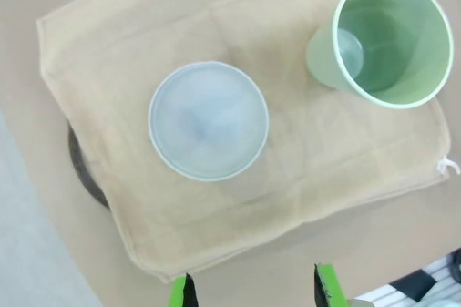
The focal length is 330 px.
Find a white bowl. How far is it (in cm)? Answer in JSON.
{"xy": [208, 111], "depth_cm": 34.0}
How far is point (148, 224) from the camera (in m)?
0.385
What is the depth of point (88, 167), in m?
0.365
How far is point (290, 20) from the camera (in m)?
0.334
